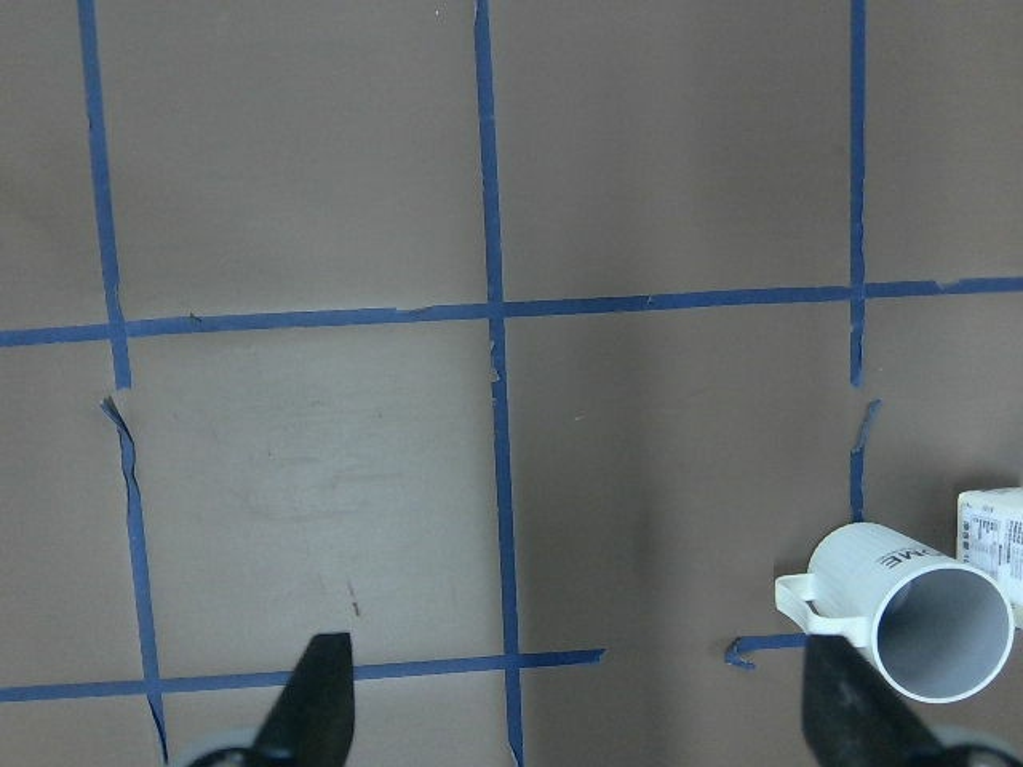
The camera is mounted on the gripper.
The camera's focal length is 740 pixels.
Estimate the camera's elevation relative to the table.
about 0.48 metres
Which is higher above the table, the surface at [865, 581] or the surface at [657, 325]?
the surface at [865, 581]
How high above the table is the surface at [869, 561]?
about 0.06 metres
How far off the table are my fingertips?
about 0.33 metres
